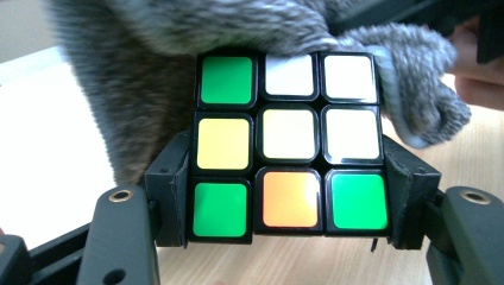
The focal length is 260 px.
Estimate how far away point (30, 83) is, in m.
0.37
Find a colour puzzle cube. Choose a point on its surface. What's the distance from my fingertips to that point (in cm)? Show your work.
Where the fingertips would meet: pixel (273, 159), depth ≈ 11.4 cm
Colour puzzle cube: pixel (288, 175), depth ≈ 8.3 cm
Forward = object depth − fingertip depth = 8.3 − 11.4 = -3.1 cm
Right of the fingertips ≈ 0.2 cm
Down from the fingertips ≈ 0.3 cm
Total distance = √(forward² + right² + down²) = √((-3.1)² + 0.2² + 0.3²) = 3.1 cm
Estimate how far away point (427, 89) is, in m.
0.11
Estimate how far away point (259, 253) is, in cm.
17.9
